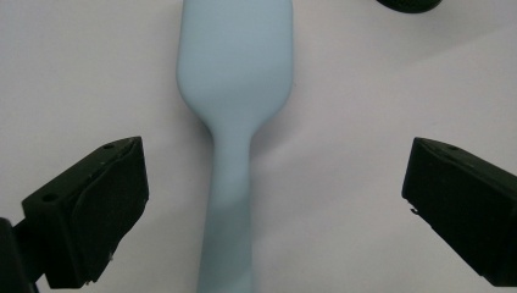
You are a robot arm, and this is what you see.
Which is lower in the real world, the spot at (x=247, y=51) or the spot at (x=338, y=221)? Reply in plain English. It's the spot at (x=338, y=221).
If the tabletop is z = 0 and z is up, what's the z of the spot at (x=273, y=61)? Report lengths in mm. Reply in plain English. Its height is 36 mm.
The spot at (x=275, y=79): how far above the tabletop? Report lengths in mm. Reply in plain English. It's 34 mm up.
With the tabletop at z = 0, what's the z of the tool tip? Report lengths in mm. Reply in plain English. I'd estimate 67 mm.
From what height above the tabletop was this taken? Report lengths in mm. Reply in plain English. The camera is at 172 mm.
